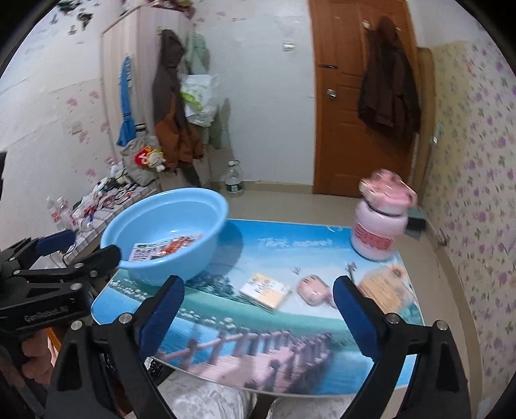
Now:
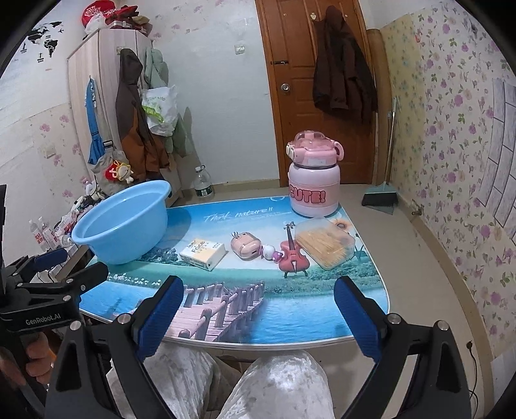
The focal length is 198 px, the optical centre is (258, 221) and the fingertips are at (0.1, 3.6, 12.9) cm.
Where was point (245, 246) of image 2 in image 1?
[316, 293]
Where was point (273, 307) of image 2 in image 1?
[340, 360]
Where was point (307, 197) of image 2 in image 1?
[374, 242]
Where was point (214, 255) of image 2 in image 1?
[281, 300]
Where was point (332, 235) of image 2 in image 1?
[390, 284]
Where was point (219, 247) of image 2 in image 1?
[288, 290]
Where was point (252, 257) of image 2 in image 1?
[318, 303]
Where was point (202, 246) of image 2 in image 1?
[267, 287]
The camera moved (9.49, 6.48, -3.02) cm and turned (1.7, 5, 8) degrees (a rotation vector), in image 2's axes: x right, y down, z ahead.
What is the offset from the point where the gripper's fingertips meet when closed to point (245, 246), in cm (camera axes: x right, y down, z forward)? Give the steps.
Match in image 1: (316, 293)
Lens distortion: too large to triangulate
Estimated depth: about 30.1 cm
Right of the camera = (x - centre x) * depth / focal length = (245 - 258) * 30.1 / 198 = -2.0 cm
Down from the camera = (y - centre y) * depth / focal length = (246 - 221) * 30.1 / 198 = 3.8 cm
From the fingertips = (right, down, depth) - fingertips = (-2.0, 3.8, 30.1) - (0.1, 3.6, 12.9) = (-2.1, 0.2, 17.2) cm
Is that point where the fingertips would close? no
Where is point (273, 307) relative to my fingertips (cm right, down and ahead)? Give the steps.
Match in image 1: (340, 360)
Lens distortion: too large to triangulate
Estimated depth: about 23.0 cm
Right of the camera: about 1.9 cm
Down from the camera: about 10.7 cm
From the fingertips = (right, down, depth) - fingertips = (1.9, 10.7, 23.0) - (0.1, 3.6, 12.9) = (1.8, 7.1, 10.1) cm
Is that point where the fingertips would close? no
